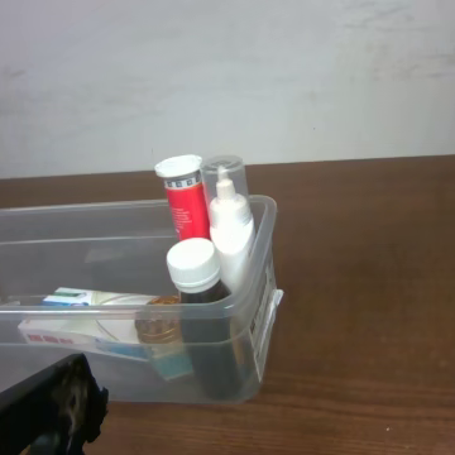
> If someone viewed this photo upside down, would the white bottle located at (230,216) look higher than the dark bottle located at (212,349) to them?
no
> For a loop over y counting down from height-1 in top-left-origin pixel coordinates, which is reached first, the white bottle located at (230,216) or the dark bottle located at (212,349)?
the dark bottle
